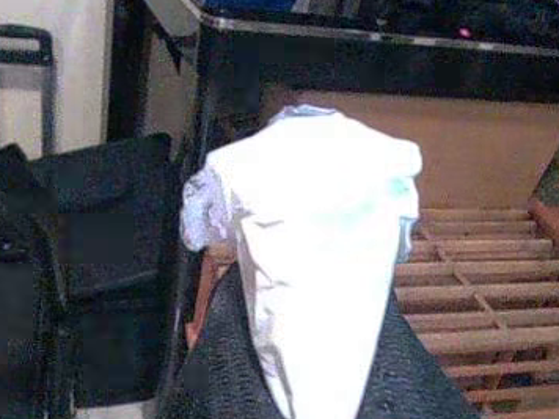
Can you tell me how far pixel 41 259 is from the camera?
436 mm

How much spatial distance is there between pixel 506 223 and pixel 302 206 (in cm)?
87.8

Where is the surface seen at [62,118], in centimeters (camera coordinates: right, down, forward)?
(-46.7, -19.4, 134.5)

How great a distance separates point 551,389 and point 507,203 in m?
0.28

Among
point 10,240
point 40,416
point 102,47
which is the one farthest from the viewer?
point 102,47

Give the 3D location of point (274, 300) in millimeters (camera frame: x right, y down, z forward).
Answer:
(-1, 9, 65)

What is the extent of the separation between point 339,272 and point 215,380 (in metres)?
0.02

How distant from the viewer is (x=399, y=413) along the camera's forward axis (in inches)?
2.49

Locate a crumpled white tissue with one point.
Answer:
(316, 239)

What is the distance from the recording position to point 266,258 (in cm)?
6.6

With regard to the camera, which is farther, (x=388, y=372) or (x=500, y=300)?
(x=500, y=300)

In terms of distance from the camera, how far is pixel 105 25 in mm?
1265

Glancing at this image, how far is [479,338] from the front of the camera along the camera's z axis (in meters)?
0.69

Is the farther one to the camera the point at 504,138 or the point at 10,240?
the point at 504,138

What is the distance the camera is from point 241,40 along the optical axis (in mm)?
684

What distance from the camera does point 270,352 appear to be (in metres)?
0.06

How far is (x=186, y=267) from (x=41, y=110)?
0.69 m

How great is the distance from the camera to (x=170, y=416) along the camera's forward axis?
0.07 metres
